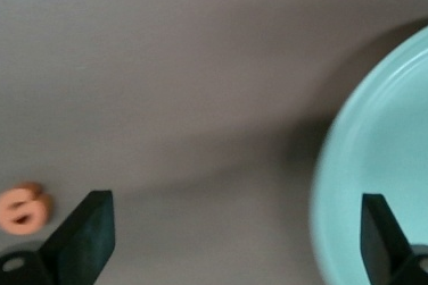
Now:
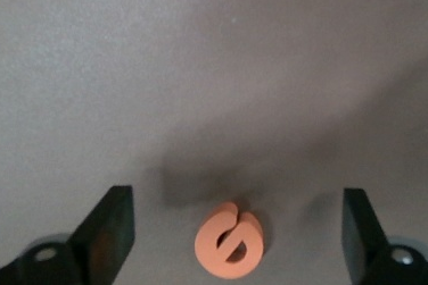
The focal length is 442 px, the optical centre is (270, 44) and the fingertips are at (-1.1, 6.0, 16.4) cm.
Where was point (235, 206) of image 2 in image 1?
[34, 188]
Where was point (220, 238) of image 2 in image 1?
[13, 205]
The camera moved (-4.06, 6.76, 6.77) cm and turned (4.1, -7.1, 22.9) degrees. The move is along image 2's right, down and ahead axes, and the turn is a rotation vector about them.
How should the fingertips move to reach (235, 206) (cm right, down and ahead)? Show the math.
Same point in image 1: (34, 188)
Lens distortion: small
With the camera's turn undone = (34, 188) rotated by (-4.1, 7.1, -22.9) degrees = (171, 285)
Disparity in y = 285 - 206 = 79 px
Pixels from centre = 285 - 44 = 241 px
Depth = (focal length × move down - pixels from centre × move ahead) / disparity = (442 × 6.76 - 241 × 6.77) / 79 = (2987.92 - 1631.57) / 79 = 1356.35 / 79 = 17.2 cm
Right of the camera = (x - centre x) × depth / focal length = (235 - 270) × 17.2 / 442 = -1.4 cm
Down from the camera = (y - centre y) × depth / focal length = (206 - 44) × 17.2 / 442 = 6.3 cm
From the fingertips = (right, down, depth) - fingertips = (-1.4, 6.3, 17.2) - (-1.1, 6.0, 16.4) = (-0.3, 0.3, 0.8) cm
Between the fingers? maybe
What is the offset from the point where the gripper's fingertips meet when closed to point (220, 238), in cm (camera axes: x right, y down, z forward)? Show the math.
Same point in image 1: (13, 205)
Lens distortion: small
With the camera's turn undone = (13, 205) rotated by (-4.1, 7.1, -22.9) degrees = (158, 308)
Disparity in y = 308 - 238 = 70 px
Pixels from centre = 308 - 44 = 264 px
Depth = (focal length × move down - pixels from centre × move ahead) / disparity = (442 × 6.76 - 264 × 6.77) / 70 = (2987.92 - 1787.28) / 70 = 1200.64 / 70 = 17.2 cm
Right of the camera = (x - centre x) × depth / focal length = (220 - 270) × 17.2 / 442 = -1.9 cm
Down from the camera = (y - centre y) × depth / focal length = (238 - 44) × 17.2 / 442 = 7.5 cm
From the fingertips = (right, down, depth) - fingertips = (-1.9, 7.5, 17.2) - (-1.1, 6.0, 16.4) = (-0.8, 1.5, 0.8) cm
Between the fingers? maybe
